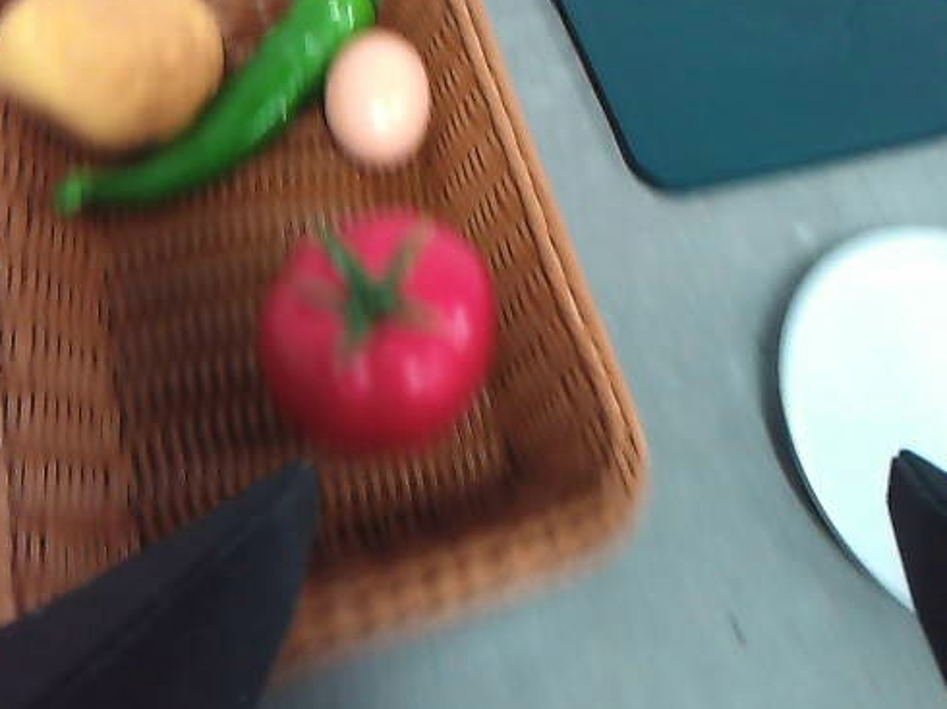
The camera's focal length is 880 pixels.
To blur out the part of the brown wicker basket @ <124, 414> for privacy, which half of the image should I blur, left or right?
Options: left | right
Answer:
left
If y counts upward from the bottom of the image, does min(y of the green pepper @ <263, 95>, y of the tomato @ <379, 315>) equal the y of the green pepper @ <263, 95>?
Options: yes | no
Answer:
no
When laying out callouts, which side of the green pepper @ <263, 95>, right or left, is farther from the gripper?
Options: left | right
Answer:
left
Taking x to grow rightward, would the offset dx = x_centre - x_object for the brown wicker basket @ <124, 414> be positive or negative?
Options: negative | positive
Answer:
positive
